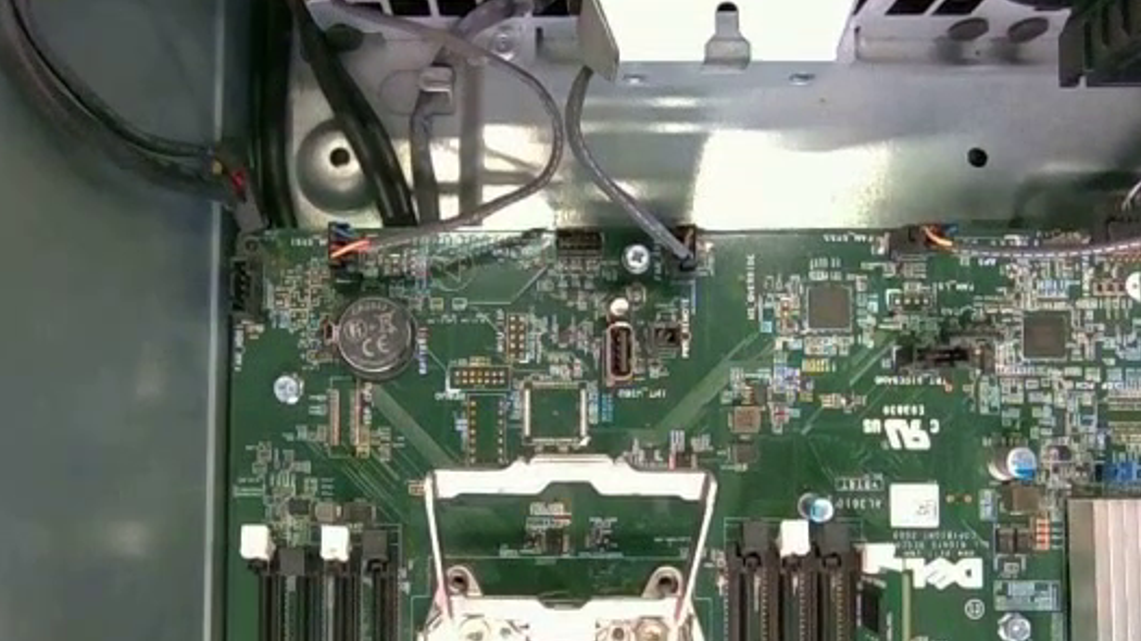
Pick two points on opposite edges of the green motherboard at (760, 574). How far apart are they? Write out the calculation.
Physical span ~ 22.6 cm
Edge pixels: (229, 564), (1070, 581)
Span in the image = sqrt((1070 - 229)**2 + (581 - 564)**2) = 841 px
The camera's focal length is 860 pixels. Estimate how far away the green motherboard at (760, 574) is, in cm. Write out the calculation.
Distance = focal length * physical span / span in the image = 860 * 22.6 / 841 = 23.1 cm
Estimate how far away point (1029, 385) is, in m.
0.230
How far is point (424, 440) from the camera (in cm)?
23.3
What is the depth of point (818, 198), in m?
0.247
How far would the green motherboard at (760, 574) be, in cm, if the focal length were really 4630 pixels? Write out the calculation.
Distance = focal length * physical span / span in the image = 4630 * 22.6 / 841 = 124.4 cm
